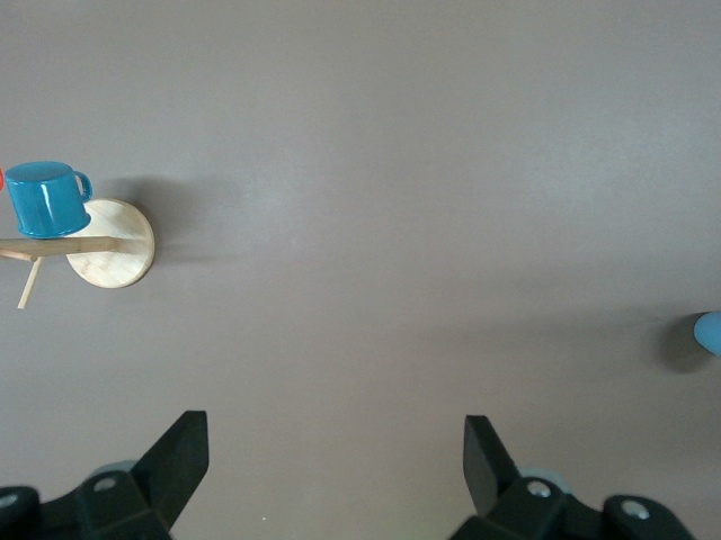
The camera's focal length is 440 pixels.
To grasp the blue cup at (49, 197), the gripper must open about 0.089 meters.
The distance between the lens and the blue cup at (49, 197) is 0.482 meters.
